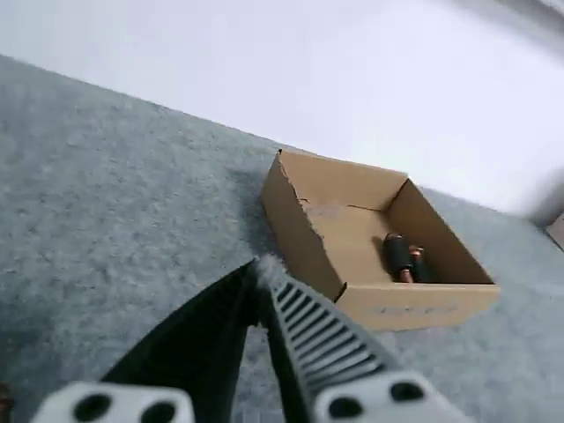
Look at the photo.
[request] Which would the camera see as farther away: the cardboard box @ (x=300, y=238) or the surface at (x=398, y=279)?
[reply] The surface at (x=398, y=279).
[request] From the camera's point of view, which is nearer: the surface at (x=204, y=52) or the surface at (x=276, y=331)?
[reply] The surface at (x=276, y=331).
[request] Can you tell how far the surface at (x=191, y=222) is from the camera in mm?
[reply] 317 millimeters.
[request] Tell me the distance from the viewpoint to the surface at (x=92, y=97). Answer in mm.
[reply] 412 millimeters.
